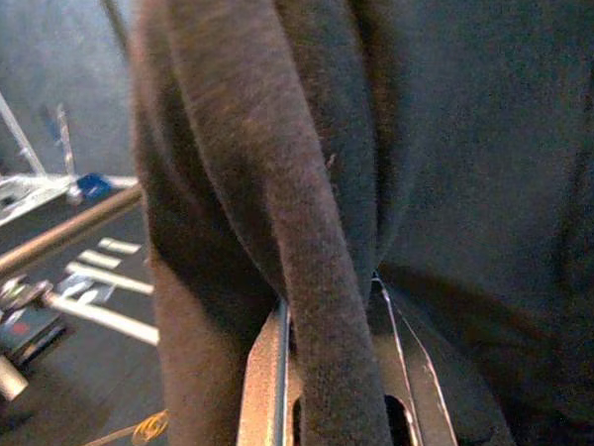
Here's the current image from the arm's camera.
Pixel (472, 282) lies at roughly 11.2 cm from the camera.
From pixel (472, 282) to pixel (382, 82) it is 6.7 cm.
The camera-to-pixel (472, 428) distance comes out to 6.1 cm.
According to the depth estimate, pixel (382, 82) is 7.4 cm from the camera.
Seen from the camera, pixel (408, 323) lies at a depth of 7.5 cm.
